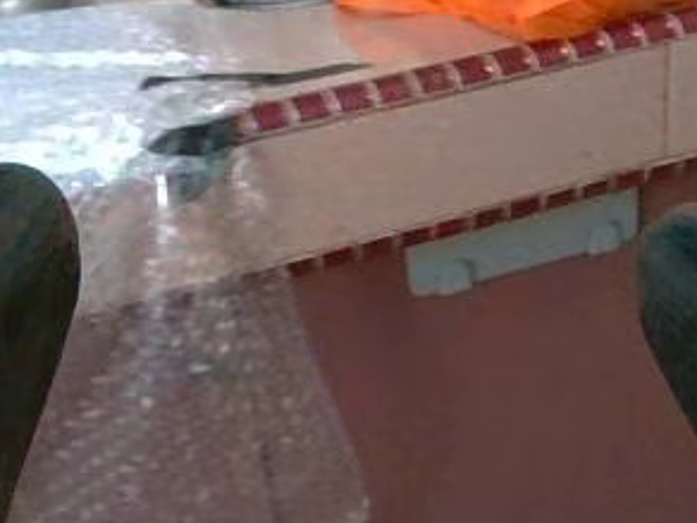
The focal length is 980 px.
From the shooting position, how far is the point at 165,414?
44.7 centimetres

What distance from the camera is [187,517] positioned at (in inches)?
18.87

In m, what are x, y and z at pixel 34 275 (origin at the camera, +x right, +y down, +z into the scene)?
(-0.030, 0.001, 0.090)

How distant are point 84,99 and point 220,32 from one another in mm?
133

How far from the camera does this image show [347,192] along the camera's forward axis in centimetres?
44.2

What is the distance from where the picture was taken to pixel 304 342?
471 millimetres

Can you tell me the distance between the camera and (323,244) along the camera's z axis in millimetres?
449

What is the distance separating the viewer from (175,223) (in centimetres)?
40.8

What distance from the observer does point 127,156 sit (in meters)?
0.394

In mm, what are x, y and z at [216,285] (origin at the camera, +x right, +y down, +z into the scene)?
(-60, 10, 428)

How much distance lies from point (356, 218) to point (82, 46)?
0.546 feet

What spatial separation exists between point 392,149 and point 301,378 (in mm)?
120

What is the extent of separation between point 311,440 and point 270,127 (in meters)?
0.160

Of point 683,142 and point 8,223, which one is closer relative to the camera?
point 8,223

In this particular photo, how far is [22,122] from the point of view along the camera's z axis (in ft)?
1.318

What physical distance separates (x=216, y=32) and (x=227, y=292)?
0.484 ft

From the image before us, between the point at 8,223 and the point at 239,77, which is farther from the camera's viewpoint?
the point at 239,77

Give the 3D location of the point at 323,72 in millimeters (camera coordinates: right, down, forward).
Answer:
(-13, -91, 457)

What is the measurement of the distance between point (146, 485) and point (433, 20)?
27.7cm

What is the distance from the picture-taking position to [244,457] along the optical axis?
468 mm
